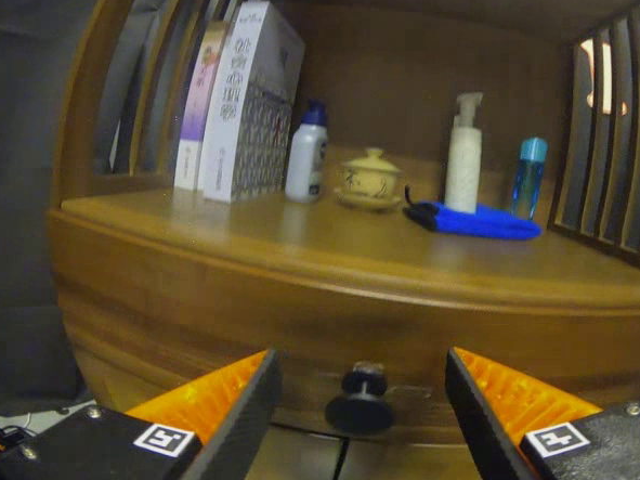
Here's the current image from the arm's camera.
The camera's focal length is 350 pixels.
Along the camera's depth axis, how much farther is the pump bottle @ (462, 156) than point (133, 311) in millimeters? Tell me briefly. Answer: 187 mm more distance.
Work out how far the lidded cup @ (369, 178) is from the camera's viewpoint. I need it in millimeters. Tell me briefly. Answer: 401 mm from the camera.
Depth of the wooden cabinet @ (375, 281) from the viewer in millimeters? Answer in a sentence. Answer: That's 196 mm.
